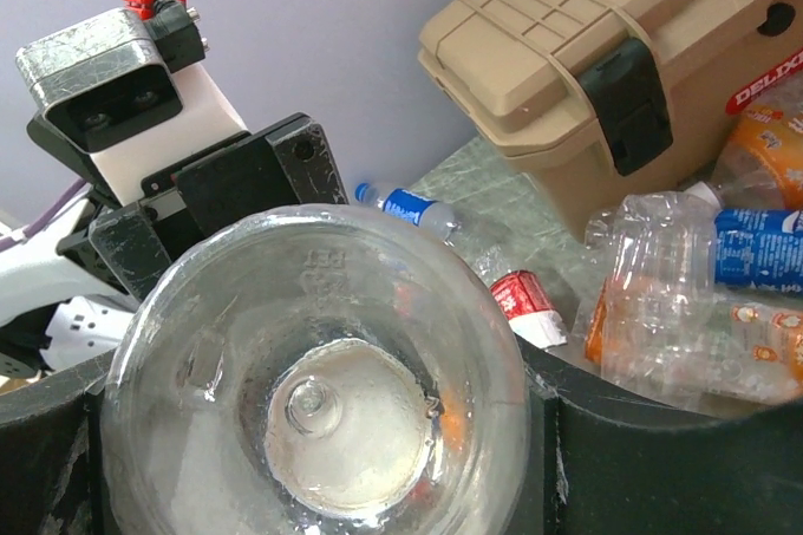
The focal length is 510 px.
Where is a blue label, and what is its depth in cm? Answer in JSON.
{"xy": [776, 243], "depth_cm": 36.7}
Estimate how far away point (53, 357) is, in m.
0.465
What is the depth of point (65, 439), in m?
0.074
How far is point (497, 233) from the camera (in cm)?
61.3
